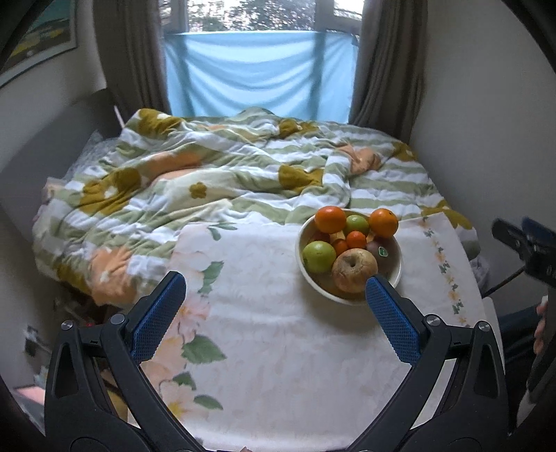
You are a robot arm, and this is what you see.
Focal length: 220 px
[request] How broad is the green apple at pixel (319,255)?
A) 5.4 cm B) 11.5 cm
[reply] A)
